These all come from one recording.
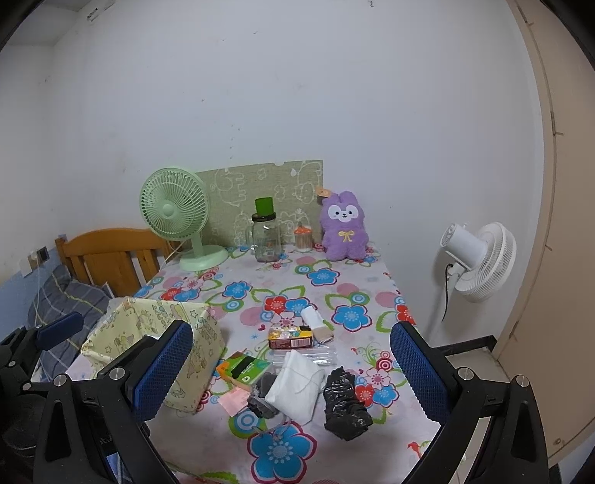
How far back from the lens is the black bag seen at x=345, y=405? ~24.0 cm.
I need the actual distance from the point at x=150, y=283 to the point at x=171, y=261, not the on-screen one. ~15.0 cm.
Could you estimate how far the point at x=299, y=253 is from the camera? ~74.1 cm.
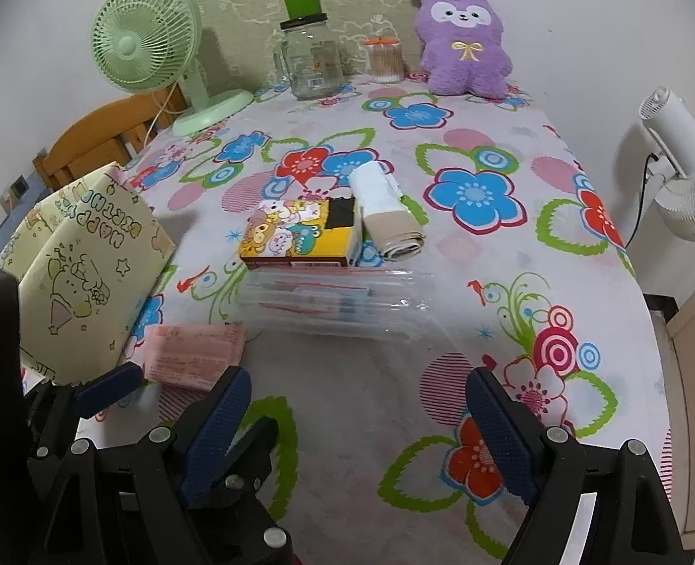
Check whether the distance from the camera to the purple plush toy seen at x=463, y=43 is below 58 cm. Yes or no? Yes.
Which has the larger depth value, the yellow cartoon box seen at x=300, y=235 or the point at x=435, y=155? The point at x=435, y=155.
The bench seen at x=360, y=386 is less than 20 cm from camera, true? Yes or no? Yes.
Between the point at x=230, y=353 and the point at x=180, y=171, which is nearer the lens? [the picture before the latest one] The point at x=230, y=353.
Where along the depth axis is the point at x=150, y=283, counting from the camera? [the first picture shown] ~61.8 cm.
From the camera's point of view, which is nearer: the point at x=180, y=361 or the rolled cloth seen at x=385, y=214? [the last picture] The point at x=180, y=361.
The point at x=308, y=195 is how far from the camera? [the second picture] ~25.0 cm.
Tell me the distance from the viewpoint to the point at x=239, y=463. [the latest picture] ~10.0 cm.
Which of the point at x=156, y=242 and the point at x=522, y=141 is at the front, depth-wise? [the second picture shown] The point at x=156, y=242.
